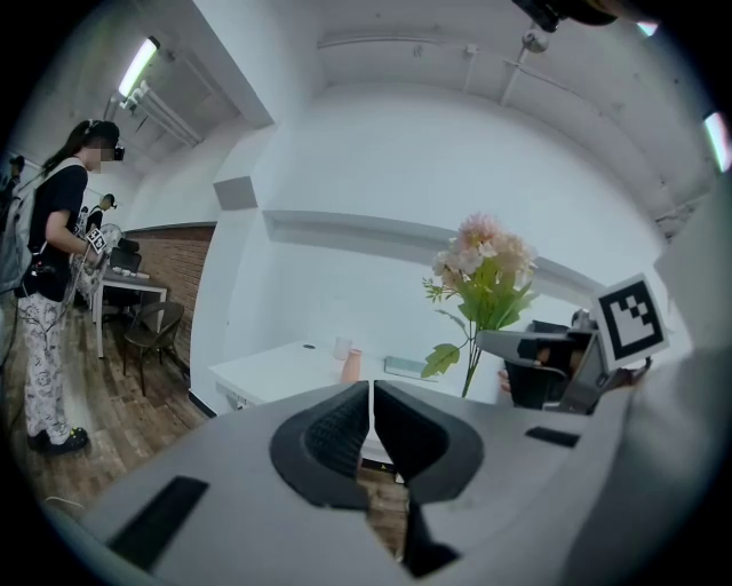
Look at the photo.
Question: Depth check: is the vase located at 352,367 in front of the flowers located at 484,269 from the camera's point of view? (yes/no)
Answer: no

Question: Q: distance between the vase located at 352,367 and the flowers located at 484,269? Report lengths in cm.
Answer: roughly 44.9 cm

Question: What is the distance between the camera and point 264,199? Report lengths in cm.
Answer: roughly 94.3 cm

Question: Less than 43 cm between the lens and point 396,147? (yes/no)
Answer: no

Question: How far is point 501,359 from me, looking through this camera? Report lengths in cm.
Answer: roughly 80.9 cm

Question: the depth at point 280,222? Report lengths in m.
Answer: roughly 1.106 m

